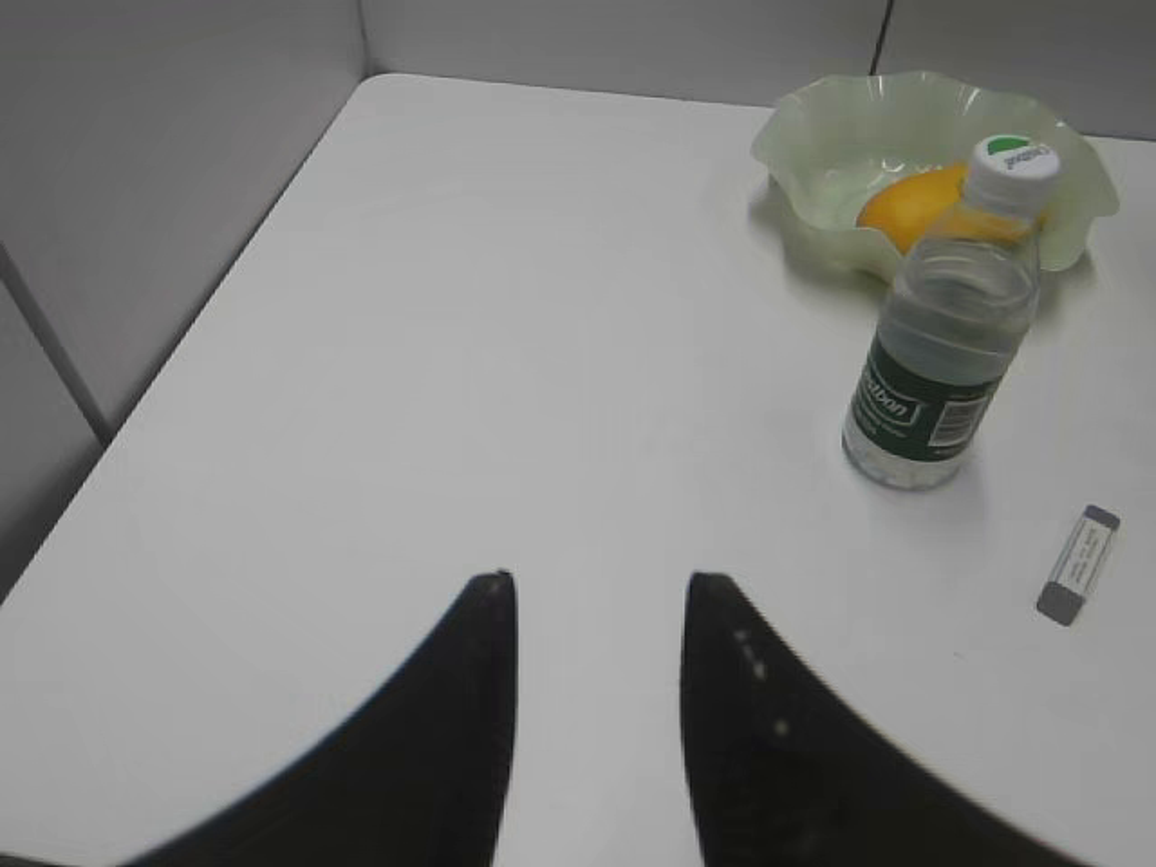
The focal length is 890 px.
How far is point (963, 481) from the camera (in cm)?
44.5
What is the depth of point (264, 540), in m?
0.42
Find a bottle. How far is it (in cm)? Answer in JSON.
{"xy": [958, 315], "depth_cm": 36.5}
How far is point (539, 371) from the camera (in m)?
0.49
